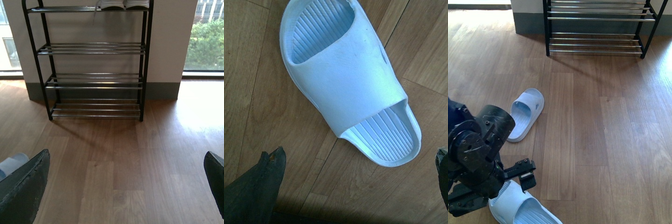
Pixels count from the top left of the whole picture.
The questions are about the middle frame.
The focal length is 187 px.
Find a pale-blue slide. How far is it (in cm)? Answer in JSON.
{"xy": [347, 79], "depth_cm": 16.5}
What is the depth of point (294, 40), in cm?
18.0
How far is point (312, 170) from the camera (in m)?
0.299
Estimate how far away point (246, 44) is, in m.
0.198
